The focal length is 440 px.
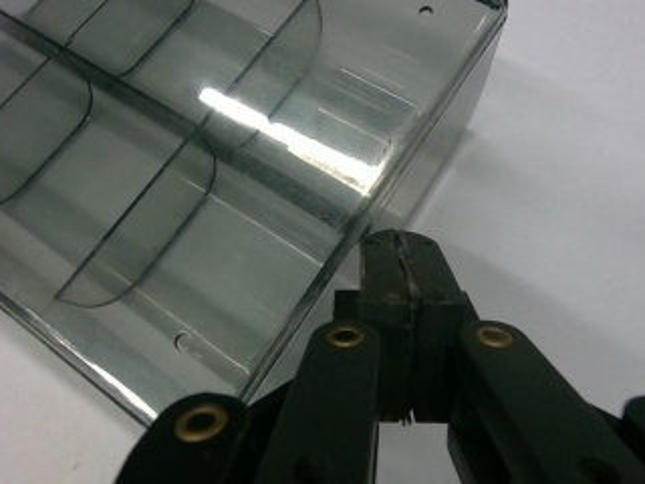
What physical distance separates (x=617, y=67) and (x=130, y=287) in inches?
6.89

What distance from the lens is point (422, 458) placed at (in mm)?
117

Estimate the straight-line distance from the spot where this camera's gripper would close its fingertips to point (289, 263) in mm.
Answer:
30

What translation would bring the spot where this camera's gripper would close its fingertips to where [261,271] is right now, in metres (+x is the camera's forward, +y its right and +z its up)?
(0.014, -0.035, -0.002)

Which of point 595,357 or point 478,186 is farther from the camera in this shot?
point 478,186

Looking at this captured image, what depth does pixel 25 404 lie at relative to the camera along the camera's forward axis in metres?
0.141

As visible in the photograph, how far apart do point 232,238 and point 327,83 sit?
0.197 feet

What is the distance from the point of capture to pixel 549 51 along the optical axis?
0.490 ft

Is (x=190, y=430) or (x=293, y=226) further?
(x=293, y=226)

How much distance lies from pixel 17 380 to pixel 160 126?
93 millimetres

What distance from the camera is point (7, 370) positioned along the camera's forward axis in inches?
5.73

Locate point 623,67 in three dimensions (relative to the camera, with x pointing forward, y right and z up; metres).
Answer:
(0.143, 0.105, 0.061)

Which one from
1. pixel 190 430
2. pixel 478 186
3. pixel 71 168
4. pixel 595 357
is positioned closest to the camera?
pixel 190 430

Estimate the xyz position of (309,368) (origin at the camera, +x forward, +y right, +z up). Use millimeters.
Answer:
(63, -2, -18)

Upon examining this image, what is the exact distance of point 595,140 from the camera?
0.449 feet

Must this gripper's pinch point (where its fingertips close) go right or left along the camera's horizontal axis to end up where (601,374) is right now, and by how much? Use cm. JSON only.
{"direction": "right", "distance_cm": 6.0}

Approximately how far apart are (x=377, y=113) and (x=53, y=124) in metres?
0.122

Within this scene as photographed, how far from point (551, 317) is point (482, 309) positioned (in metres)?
0.020

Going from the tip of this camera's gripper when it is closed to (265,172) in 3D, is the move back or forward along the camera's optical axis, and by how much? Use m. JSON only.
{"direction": "forward", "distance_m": 0.026}

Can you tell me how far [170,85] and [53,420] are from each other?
4.57 inches

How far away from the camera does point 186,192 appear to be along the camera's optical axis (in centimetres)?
14.3

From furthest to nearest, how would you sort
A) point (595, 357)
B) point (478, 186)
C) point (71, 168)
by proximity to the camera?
point (71, 168), point (478, 186), point (595, 357)

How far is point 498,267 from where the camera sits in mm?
130

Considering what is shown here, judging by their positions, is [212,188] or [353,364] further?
[212,188]

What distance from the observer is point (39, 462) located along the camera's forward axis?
0.443 ft

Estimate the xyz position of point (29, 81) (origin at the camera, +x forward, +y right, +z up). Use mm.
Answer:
(179, -114, 62)

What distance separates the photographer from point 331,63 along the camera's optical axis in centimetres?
14.8
